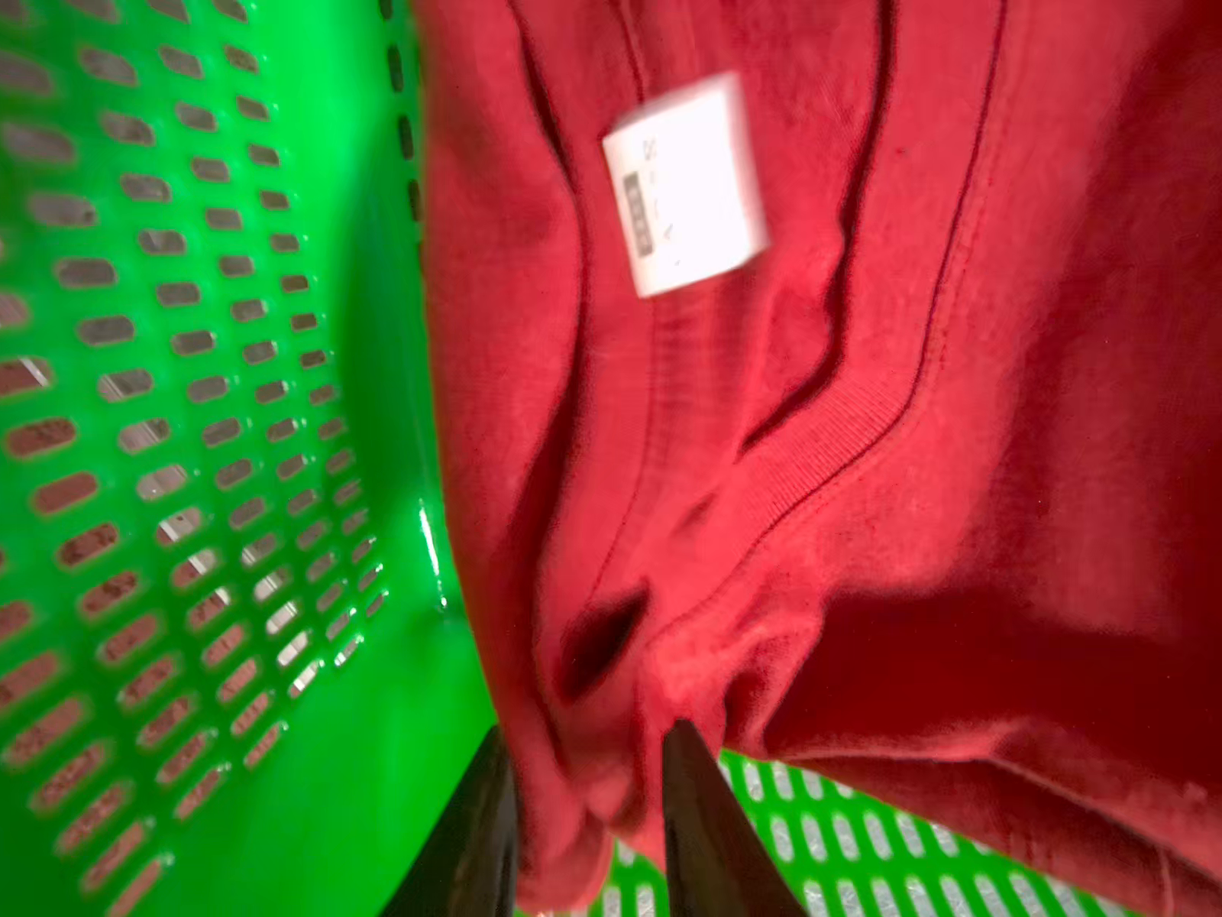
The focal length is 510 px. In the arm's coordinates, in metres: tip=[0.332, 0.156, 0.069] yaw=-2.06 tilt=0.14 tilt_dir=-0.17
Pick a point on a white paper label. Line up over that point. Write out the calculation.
White paper label: pixel (680, 160)
Going straight down, the gripper lands at: (592, 745)
Error right in the image ≈ 0.013 m
Error up in the image ≈ 0.093 m
Image right, in the arm's axes = (cos(yaw), sin(yaw)) = (cos(-2.06), sin(-2.06)) = (-0.470, -0.883)
Image up, in the arm's axes = (-sin(yaw), cos(yaw)) = (0.883, -0.470)
Move = error right × image right + error up × image up = 0.013 × (-0.470, -0.883) + 0.093 × (0.883, -0.470) = (0.076, -0.055) m
Goal = tip + move = (0.332, 0.156) + (0.076, -0.055) = (0.408, 0.101) m
Distance to move = √(0.076² + (-0.055)²) = 0.094 m
Lined up before moving (within 0.02 m)? 0.094 ≥ 0.02, so no
